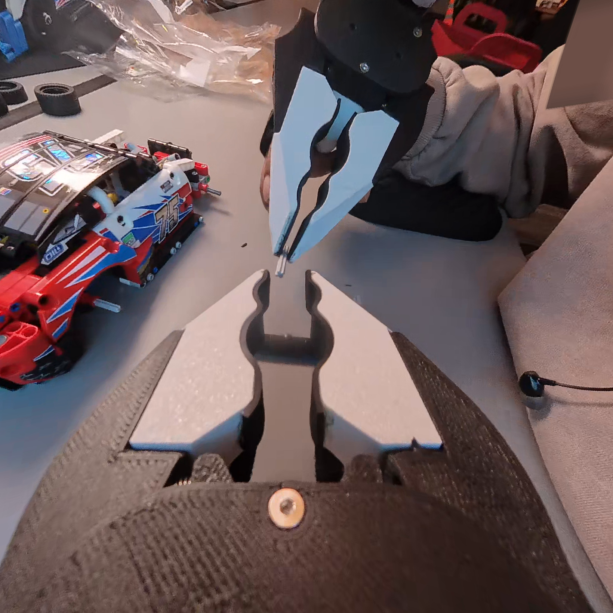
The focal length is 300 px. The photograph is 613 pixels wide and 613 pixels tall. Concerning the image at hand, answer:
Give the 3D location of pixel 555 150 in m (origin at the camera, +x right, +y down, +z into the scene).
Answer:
(0.230, -0.145, 0.292)

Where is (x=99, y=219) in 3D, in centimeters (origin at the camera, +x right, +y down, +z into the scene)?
(-12.8, -5.4, 17.7)

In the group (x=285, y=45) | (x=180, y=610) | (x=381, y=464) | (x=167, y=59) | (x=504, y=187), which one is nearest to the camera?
(x=180, y=610)

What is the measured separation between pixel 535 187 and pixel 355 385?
0.36 meters

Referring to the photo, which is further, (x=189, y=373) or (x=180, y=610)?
(x=189, y=373)

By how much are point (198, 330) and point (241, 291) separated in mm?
26

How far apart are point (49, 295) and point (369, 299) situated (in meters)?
0.21

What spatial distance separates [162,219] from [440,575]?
0.24 meters

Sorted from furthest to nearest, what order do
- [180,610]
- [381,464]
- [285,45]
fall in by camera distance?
1. [285,45]
2. [381,464]
3. [180,610]

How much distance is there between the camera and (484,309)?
0.861ft

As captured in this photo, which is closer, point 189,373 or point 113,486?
point 113,486

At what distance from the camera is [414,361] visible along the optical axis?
0.09 meters

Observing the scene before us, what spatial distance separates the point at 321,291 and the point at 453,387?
0.182 feet

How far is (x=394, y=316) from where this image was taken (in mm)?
239

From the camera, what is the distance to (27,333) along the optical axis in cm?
13.9

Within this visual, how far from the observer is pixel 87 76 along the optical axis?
442mm

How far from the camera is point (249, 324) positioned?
9.7 cm

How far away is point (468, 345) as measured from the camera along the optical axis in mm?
234

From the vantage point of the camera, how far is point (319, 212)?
0.16 metres

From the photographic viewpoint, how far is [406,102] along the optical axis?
17.9 centimetres

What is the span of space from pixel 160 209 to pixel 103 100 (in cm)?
32.7

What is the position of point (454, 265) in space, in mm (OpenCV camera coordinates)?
(139, -39, 294)
